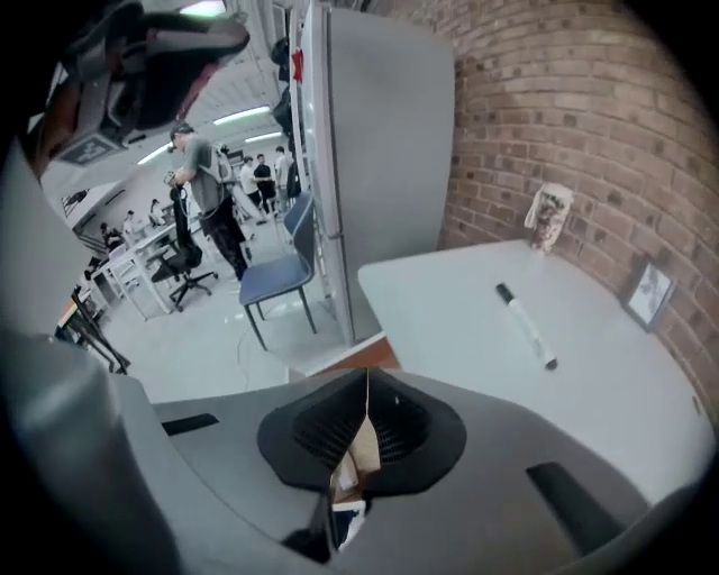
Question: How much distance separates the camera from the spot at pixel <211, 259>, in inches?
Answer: Approximately 78.2 in

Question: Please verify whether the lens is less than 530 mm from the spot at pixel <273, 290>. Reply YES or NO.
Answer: NO

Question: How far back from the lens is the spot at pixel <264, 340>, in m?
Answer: Approximately 0.987 m

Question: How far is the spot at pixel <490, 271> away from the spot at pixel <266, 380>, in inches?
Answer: Approximately 42.5 in

